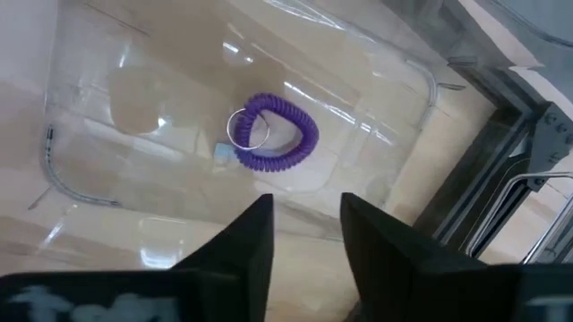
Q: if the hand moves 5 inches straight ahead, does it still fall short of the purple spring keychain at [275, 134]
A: no
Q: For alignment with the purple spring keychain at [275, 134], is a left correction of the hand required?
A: yes
